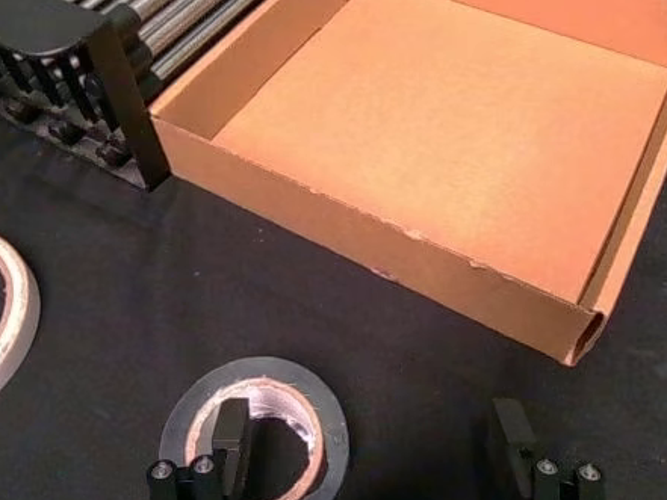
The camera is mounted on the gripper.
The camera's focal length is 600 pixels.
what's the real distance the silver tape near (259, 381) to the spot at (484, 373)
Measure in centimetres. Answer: around 8.3cm
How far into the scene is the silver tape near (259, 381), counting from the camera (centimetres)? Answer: around 21.0cm
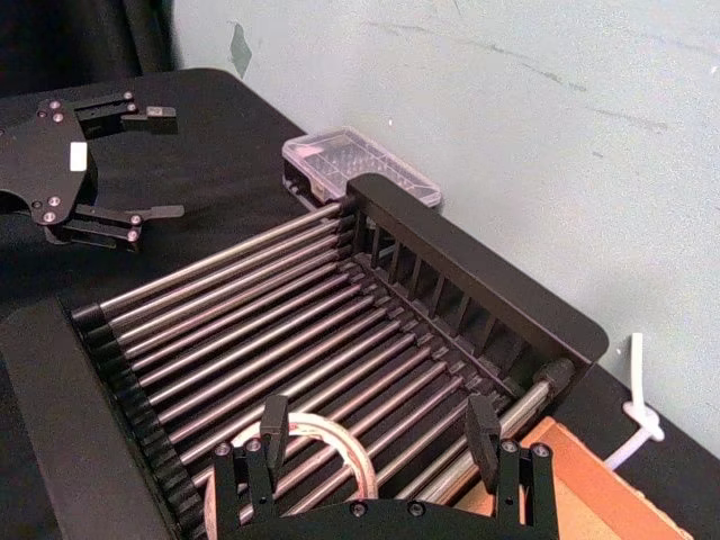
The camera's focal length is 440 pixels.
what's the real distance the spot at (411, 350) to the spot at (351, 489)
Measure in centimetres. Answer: around 11.6cm
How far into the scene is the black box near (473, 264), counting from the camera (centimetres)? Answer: around 29.0cm
